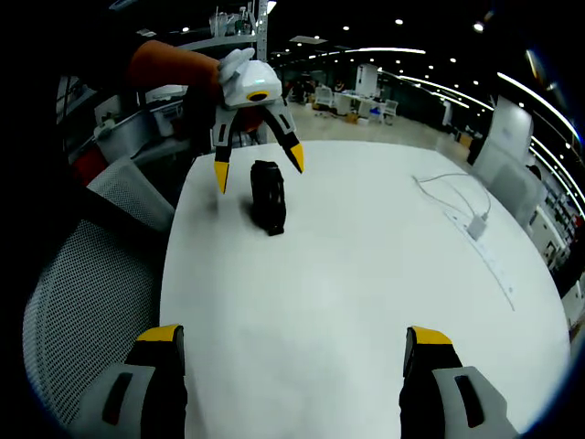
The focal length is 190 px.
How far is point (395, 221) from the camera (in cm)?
32.1
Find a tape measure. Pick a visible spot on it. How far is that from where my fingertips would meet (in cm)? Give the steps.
Where the fingertips would meet: at (300, 321), depth ≈ 12.5 cm
Tape measure: at (267, 196), depth ≈ 27.5 cm
Forward = object depth - fingertip depth = 27.5 - 12.5 = 15.0 cm
Right of the fingertips ≈ -4.4 cm
Down from the fingertips ≈ -11.5 cm
Straight-line distance = sqrt(forward^2 + right^2 + down^2) = sqrt(15.0^2 + (-4.4)^2 + (-11.5)^2) = 19.4 cm
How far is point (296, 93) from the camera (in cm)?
415.0
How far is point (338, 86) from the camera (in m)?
3.982
